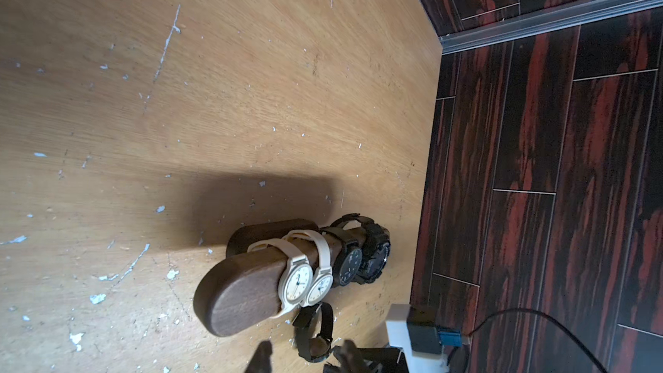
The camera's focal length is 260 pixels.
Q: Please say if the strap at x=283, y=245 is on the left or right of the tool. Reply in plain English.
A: Left, judging by the image.
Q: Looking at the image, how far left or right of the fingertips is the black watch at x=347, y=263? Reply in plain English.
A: Probably 1.8 inches right.
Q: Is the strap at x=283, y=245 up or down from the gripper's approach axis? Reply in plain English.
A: It's down.
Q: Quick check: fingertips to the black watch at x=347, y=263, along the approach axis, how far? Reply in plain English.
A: It's 5.6 inches.
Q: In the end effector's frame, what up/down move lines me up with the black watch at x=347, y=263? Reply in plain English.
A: You'd move 3.0 inches down.
